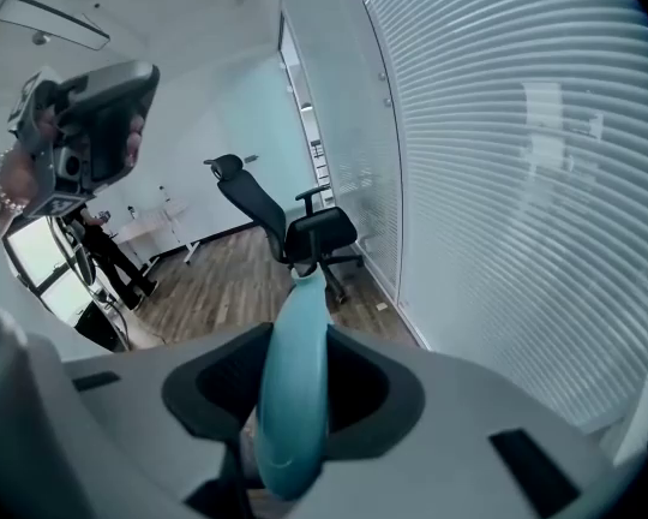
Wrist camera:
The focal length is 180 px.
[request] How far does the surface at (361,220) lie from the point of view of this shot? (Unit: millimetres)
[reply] Around 1287 millimetres.
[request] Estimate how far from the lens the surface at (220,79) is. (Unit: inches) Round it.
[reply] Estimated at 56 inches.
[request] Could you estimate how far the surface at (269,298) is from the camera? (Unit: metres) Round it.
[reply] Roughly 1.44 metres.
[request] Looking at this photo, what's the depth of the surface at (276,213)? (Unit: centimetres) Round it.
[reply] Close to 122 centimetres.
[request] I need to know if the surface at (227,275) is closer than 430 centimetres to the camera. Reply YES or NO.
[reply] YES.
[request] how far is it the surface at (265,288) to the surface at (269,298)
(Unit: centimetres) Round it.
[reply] Roughly 13 centimetres in a straight line.
